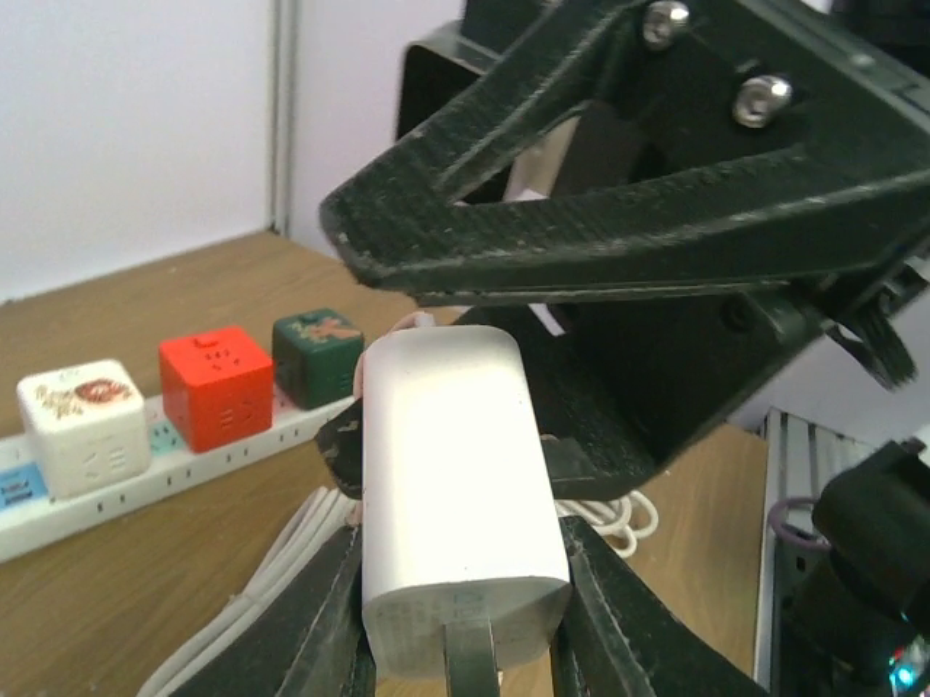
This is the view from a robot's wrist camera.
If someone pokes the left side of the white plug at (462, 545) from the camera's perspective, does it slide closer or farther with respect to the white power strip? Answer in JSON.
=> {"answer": "farther"}
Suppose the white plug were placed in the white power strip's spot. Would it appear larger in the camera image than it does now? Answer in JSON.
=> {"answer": "no"}
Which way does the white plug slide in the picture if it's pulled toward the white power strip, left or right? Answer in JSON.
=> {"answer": "left"}
